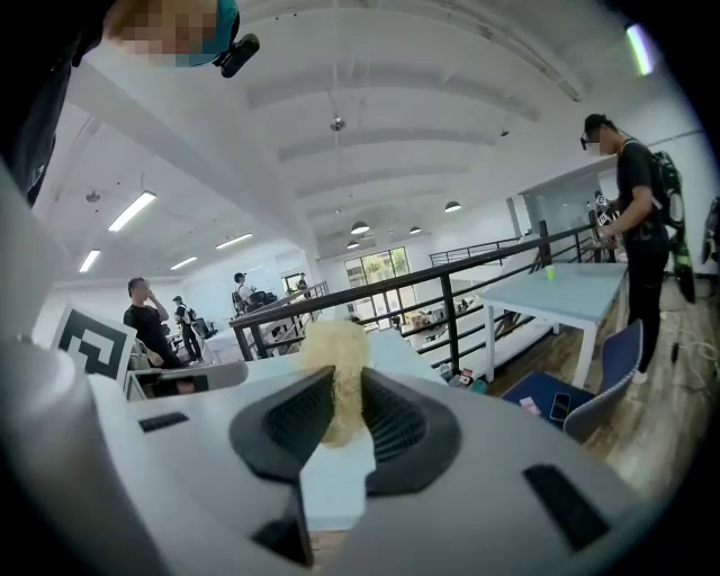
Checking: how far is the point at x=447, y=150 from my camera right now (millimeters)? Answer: about 3283 millimeters
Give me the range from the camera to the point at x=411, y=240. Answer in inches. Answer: about 264.1 inches
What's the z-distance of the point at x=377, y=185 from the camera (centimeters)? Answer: about 451.8 centimeters
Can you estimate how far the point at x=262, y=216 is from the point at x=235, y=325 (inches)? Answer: about 64.4 inches
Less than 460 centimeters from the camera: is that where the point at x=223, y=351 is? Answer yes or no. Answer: yes
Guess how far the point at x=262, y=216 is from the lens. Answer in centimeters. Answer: about 205.2 centimeters
